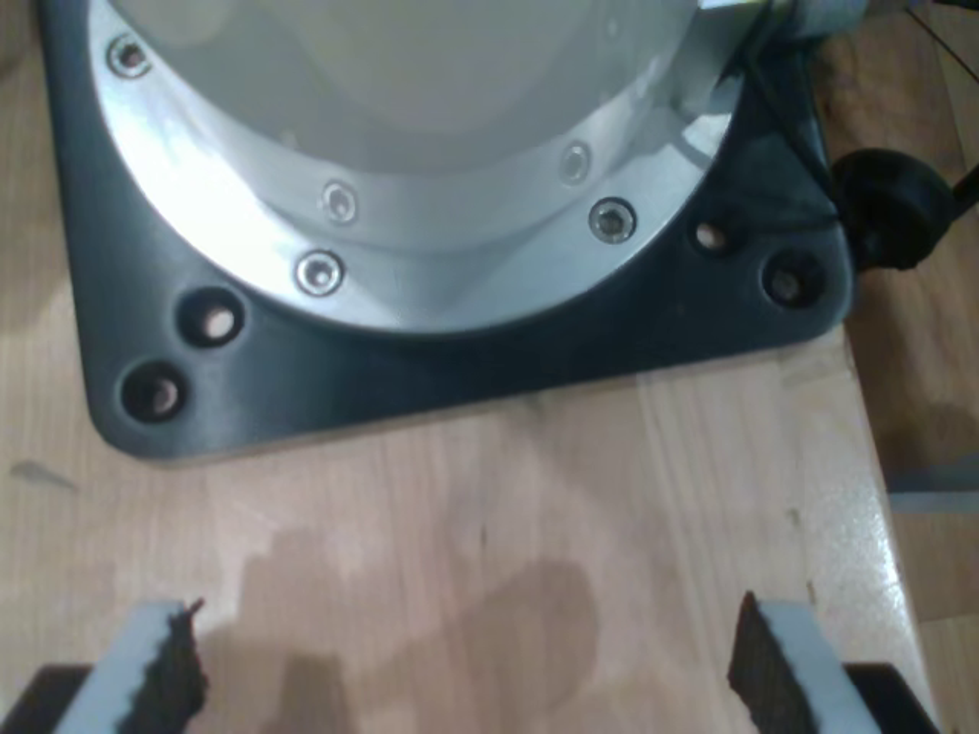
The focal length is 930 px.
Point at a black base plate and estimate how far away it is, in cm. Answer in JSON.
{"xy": [294, 375], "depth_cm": 17.6}
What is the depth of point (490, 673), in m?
0.17
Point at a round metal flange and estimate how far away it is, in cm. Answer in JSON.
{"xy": [461, 271], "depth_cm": 14.8}
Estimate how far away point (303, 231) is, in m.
0.14
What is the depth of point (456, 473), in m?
0.18
